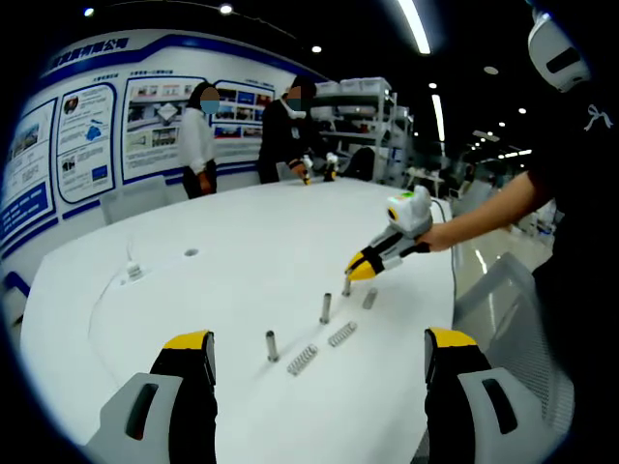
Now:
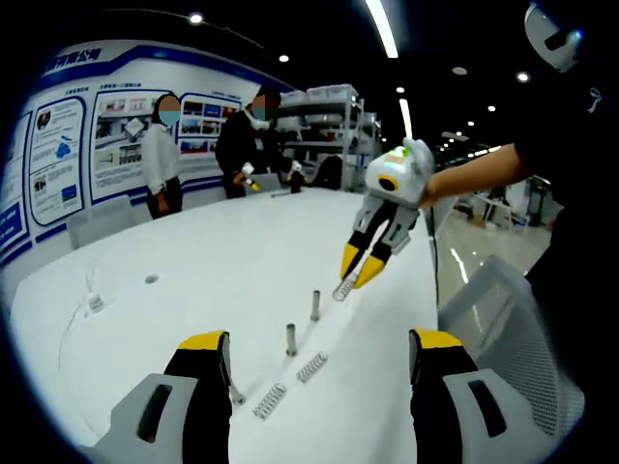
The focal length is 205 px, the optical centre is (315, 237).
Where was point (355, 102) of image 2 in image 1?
[388, 96]
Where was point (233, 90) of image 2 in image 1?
[267, 78]
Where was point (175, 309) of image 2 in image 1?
[216, 279]
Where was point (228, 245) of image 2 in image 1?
[266, 225]
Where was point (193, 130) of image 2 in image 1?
[227, 116]
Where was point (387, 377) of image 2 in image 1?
[405, 349]
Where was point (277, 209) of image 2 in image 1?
[311, 196]
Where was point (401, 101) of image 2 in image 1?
[434, 96]
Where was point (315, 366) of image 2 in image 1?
[345, 334]
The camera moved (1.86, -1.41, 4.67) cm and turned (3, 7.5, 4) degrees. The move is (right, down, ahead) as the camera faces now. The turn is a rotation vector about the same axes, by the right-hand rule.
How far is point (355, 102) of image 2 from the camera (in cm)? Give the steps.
Same point in image 1: (388, 96)
Lens distortion: too large to triangulate
Estimated depth ≈ 215.7 cm
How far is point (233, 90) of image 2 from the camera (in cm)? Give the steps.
Same point in image 1: (267, 78)
Lens distortion: too large to triangulate
Estimated depth ≈ 203.3 cm
